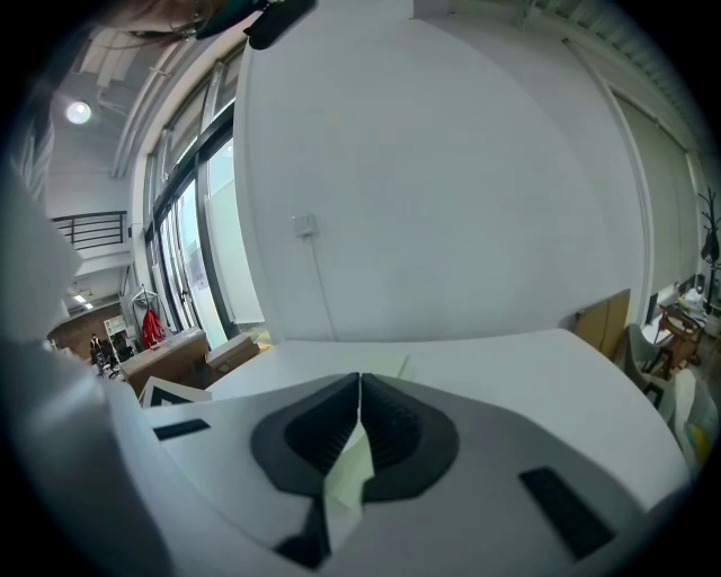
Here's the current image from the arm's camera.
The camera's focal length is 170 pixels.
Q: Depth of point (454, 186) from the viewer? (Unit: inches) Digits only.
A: 19.0
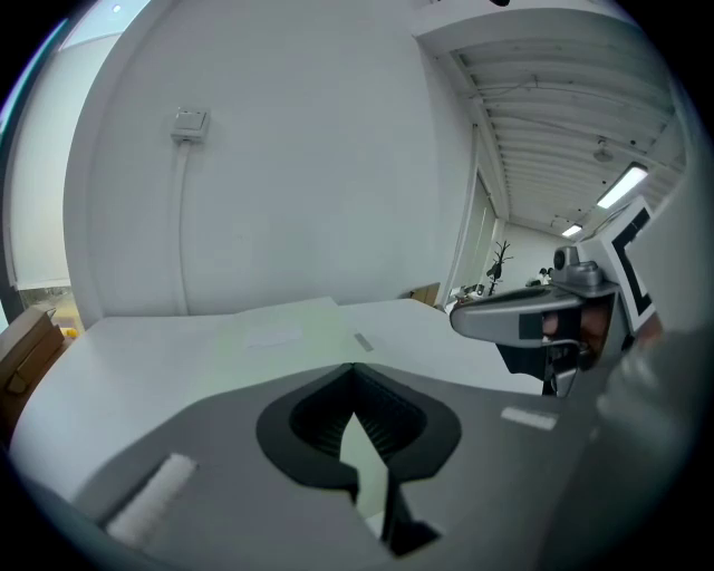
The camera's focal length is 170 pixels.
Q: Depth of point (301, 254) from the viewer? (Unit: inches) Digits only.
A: 21.5
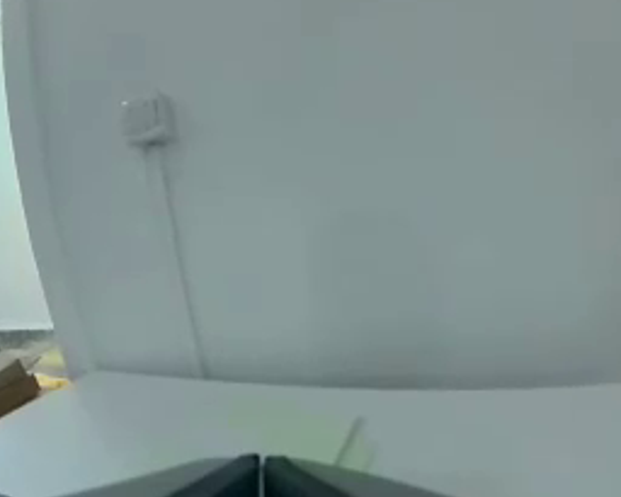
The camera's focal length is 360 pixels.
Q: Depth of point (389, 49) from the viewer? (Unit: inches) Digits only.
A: 21.5
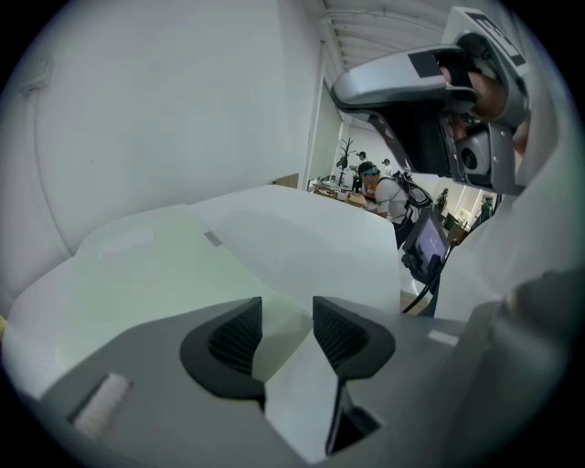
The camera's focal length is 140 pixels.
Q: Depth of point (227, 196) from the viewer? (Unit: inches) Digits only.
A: 20.5
